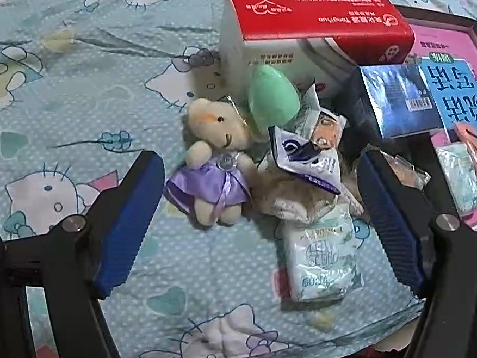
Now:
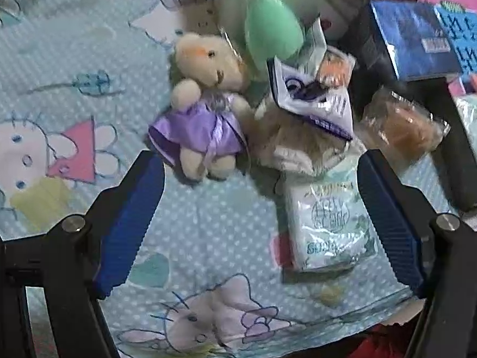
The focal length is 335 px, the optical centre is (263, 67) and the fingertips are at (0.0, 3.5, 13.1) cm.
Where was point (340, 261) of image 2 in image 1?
[330, 293]
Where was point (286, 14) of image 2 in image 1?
[285, 85]
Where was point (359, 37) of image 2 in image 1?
[350, 98]
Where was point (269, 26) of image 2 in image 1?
[270, 98]
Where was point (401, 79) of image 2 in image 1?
[385, 138]
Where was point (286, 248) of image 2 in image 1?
[285, 282]
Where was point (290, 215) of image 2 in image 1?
[288, 255]
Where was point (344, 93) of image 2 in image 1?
[334, 154]
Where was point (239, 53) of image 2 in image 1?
[243, 118]
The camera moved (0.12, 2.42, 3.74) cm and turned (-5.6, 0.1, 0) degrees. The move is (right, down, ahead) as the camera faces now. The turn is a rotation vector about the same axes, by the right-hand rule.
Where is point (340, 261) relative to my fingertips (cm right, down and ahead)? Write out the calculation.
Match in image 1: (330, 293)
Lens distortion: too large to triangulate
Depth ≈ 17.9 cm
Right of the camera ≈ 4.8 cm
Down from the camera ≈ 12.0 cm
From the fingertips = (right, down, depth) - fingertips = (4.8, 12.0, 17.9) - (0.0, 3.5, 13.1) = (4.8, 8.5, 4.8) cm
Between the fingers? no
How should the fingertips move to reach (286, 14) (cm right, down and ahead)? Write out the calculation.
Match in image 1: (285, 85)
Lens distortion: small
Corrected for the turn = (285, 85) rotated by (5.6, -0.1, 0) degrees = (284, 52)
Parallax in y = 52 - 14 = 38 px
Pixels from centre = 52 - 67 = -15 px
Depth = (focal length · move down - pixels from centre · move ahead) / parallax = (335 · 2.42 - (-15) · 3.74) / 38 = (810.7 - (-56.1)) / 38 = 866.8 / 38 = 22.8 cm
Right of the camera = (x - centre x) · depth / focal length = (286 - 263) · 22.8 / 335 = 1.6 cm
Down from the camera = (y - centre y) · depth / focal length = (14 - 67) · 22.8 / 335 = -3.6 cm
From the fingertips = (right, down, depth) - fingertips = (1.6, -3.6, 22.8) - (0.0, 3.5, 13.1) = (1.6, -7.1, 9.7) cm
Between the fingers? no
